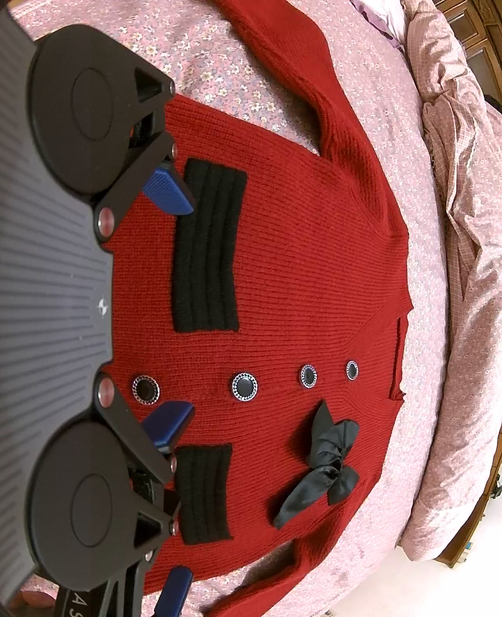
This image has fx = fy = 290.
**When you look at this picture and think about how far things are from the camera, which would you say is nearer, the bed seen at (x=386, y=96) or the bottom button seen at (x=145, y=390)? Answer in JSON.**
{"value": "bottom button"}

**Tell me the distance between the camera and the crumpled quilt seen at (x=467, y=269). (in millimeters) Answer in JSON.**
{"value_mm": 520}

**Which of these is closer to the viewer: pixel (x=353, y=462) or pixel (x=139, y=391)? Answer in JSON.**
{"value": "pixel (x=139, y=391)"}

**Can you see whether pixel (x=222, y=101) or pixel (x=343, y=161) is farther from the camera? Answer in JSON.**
{"value": "pixel (x=343, y=161)"}

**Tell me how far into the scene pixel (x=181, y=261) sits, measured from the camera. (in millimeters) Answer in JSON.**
{"value_mm": 184}

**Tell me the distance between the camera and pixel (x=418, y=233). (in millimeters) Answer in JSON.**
{"value_mm": 448}

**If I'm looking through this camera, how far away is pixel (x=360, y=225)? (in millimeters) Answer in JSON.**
{"value_mm": 296}

